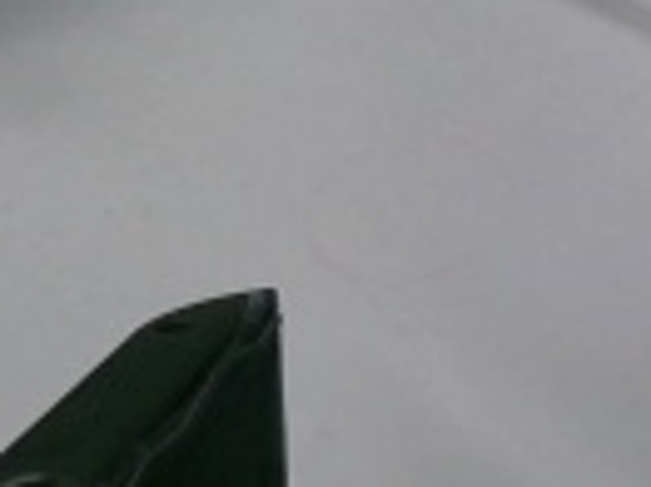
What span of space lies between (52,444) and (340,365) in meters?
0.111

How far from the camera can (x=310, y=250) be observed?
0.667 ft

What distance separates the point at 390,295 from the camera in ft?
0.626

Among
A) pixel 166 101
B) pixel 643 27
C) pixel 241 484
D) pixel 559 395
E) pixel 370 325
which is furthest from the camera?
pixel 166 101

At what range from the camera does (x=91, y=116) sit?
25.1 cm

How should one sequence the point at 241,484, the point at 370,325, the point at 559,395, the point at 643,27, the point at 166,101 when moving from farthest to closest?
the point at 166,101 > the point at 643,27 > the point at 370,325 > the point at 559,395 > the point at 241,484

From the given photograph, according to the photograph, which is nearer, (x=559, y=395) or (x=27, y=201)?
(x=559, y=395)

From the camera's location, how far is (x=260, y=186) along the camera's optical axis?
220 mm

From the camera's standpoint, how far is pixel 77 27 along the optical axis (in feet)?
0.918

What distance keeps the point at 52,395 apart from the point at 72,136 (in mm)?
72

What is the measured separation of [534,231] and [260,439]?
11.3 cm

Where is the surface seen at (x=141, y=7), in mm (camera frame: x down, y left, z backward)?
(-57, 42, -279)

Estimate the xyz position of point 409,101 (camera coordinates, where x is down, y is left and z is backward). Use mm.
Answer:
(-29, -18, -228)

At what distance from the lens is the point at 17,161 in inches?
9.67

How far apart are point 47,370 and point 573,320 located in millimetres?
91

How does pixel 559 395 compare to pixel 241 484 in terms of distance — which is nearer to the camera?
pixel 241 484

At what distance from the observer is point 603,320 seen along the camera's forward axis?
0.571ft

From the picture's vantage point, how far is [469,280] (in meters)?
0.188

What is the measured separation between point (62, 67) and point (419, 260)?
114mm

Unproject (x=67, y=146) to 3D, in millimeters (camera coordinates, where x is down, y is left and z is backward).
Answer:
(-20, 52, -245)

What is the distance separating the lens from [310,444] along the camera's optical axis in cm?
17.3

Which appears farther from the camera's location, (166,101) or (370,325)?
(166,101)
